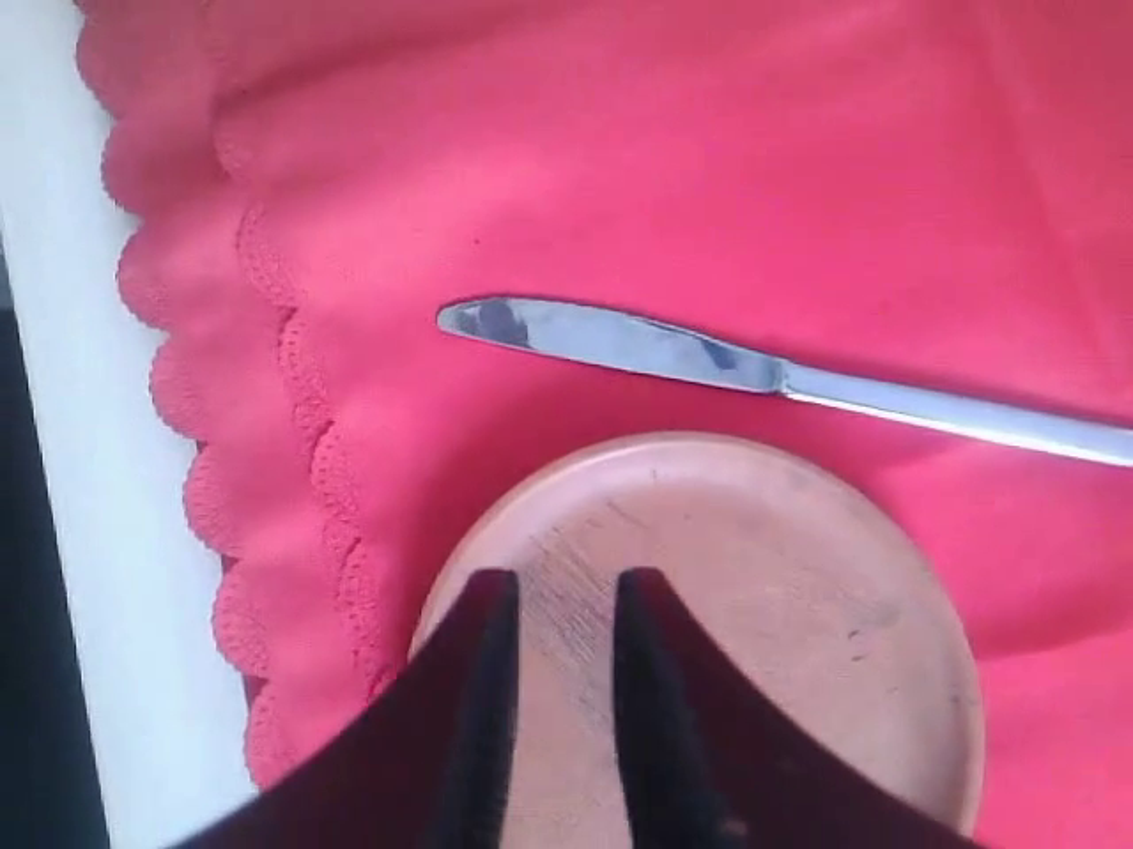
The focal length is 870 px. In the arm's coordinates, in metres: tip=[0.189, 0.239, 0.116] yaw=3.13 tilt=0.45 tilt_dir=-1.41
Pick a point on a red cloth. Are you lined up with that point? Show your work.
Red cloth: at (710, 142)
Spot straight below the gripper: (593, 551)
Offset right in the picture ≈ 0.033 m
Offset up in the picture ≈ 0.123 m
Picture right, in the arm's axes = (cos(yaw), sin(yaw)) = (cos(3.13), sin(3.13)) = (-1.000, 0.012)
Picture up, in the arm's axes = (-sin(yaw), cos(yaw)) = (-0.012, -1.000)
Move = offset right · picture right + offset up · picture up = 0.033 · (-1.000, 0.012) + 0.123 · (-0.012, -1.000) = (-0.034, -0.123) m
Goal = tip + move = (0.189, 0.239) + (-0.034, -0.123) = (0.155, 0.116) m
Length of the move = √((-0.034)² + (-0.123)²) = 0.128 m
Lined up (within 0.02 m)? 0.128 ≥ 0.02, so no
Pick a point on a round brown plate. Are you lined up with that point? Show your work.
Round brown plate: at (797, 619)
Spot straight below the gripper: (593, 551)
Offset right in the picture ≈ 0.053 m
Offset up in the picture ≈ -0.015 m
Picture right, in the arm's axes = (cos(yaw), sin(yaw)) = (cos(3.13), sin(3.13)) = (-1.000, 0.012)
Picture up, in the arm's axes = (-sin(yaw), cos(yaw)) = (-0.012, -1.000)
Move = offset right · picture right + offset up · picture up = 0.053 · (-1.000, 0.012) + (-0.015) · (-0.012, -1.000) = (-0.053, 0.016) m
Goal = tip + move = (0.189, 0.239) + (-0.053, 0.016) = (0.136, 0.255) m
Length of the move = √((-0.053)² + 0.016²) = 0.055 m
Lined up (within 0.02 m)? 0.055 ≥ 0.02, so no
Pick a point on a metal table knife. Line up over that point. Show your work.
Metal table knife: at (620, 344)
Spot straight below the gripper: (593, 551)
Offset right in the picture ≈ 0.006 m
Offset up in the picture ≈ 0.059 m
Picture right, in the arm's axes = (cos(yaw), sin(yaw)) = (cos(3.13), sin(3.13)) = (-1.000, 0.012)
Picture up, in the arm's axes = (-sin(yaw), cos(yaw)) = (-0.012, -1.000)
Move = offset right · picture right + offset up · picture up = 0.006 · (-1.000, 0.012) + 0.059 · (-0.012, -1.000) = (-0.007, -0.059) m
Goal = tip + move = (0.189, 0.239) + (-0.007, -0.059) = (0.182, 0.180) m
Length of the move = √((-0.007)² + (-0.059)²) = 0.059 m
Lined up to begin with (within 0.02 m)? 0.059 ≥ 0.02, so no
